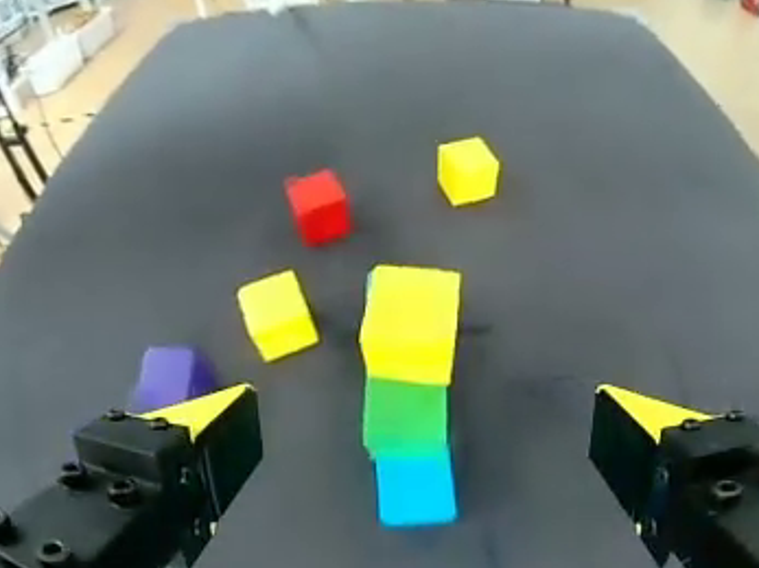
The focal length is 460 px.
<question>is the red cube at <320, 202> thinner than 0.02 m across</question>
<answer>no</answer>
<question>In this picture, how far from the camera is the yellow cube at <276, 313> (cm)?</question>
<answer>Maybe 21.5 cm.</answer>
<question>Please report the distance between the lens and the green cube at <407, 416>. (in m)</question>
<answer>0.155 m from the camera.</answer>
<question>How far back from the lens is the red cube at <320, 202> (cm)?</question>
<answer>I'd say 26.8 cm.</answer>
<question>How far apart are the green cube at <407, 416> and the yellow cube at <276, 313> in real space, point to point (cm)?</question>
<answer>Just about 9.5 cm.</answer>
